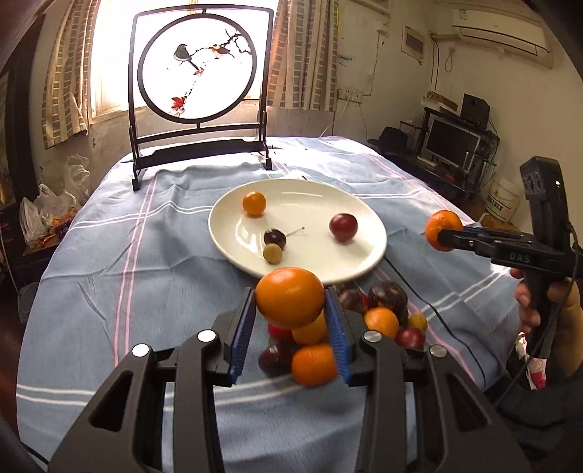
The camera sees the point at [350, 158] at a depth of 0.690 m.
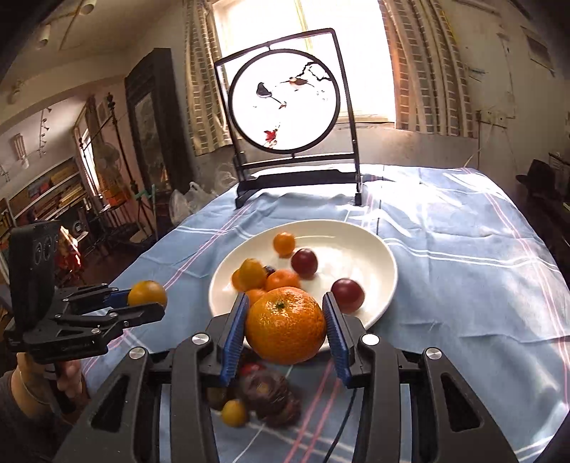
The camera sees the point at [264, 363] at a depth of 0.215 m.
